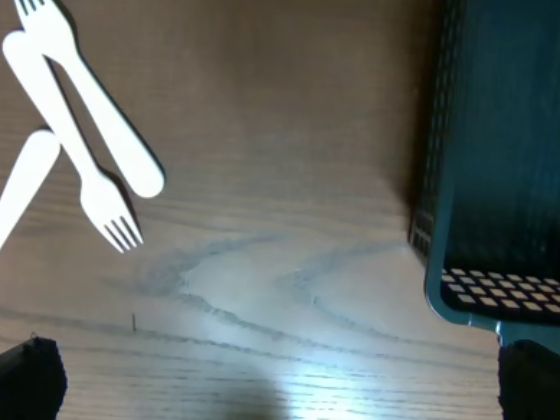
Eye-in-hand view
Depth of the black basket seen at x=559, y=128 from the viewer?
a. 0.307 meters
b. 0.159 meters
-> a.
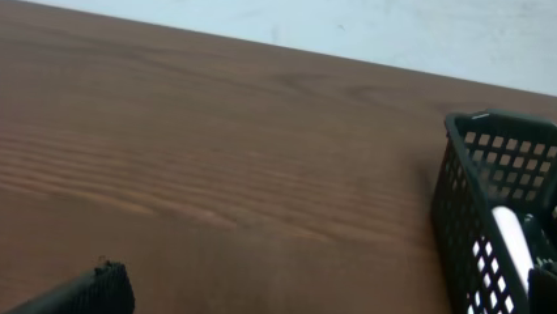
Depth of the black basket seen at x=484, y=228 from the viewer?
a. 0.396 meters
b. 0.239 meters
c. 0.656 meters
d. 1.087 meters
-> b.
